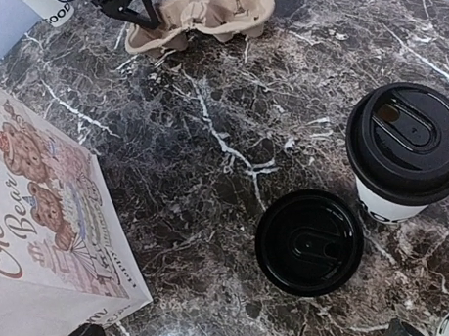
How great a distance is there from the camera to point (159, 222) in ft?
1.161

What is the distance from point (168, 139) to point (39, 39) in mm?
499

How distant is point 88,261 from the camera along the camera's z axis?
0.263 meters

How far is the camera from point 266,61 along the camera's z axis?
0.400 meters

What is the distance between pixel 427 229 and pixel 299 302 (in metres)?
0.135

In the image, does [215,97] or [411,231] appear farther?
[215,97]

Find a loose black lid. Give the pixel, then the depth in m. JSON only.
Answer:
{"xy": [308, 242], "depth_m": 0.276}

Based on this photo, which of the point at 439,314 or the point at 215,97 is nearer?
the point at 439,314

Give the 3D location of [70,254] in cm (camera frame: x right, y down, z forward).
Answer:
(-12.3, 6.8, 24.2)

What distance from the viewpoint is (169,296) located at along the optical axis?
1.036ft

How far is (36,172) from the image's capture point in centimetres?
25.9

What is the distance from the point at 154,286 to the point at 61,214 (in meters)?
0.122

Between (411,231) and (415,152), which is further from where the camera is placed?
(411,231)

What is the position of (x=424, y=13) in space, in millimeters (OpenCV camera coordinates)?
(264, -210, 359)

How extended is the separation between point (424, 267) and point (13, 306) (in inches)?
12.92

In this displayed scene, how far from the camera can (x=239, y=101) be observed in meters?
0.386

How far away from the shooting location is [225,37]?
0.423 m

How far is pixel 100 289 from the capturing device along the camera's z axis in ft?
0.807
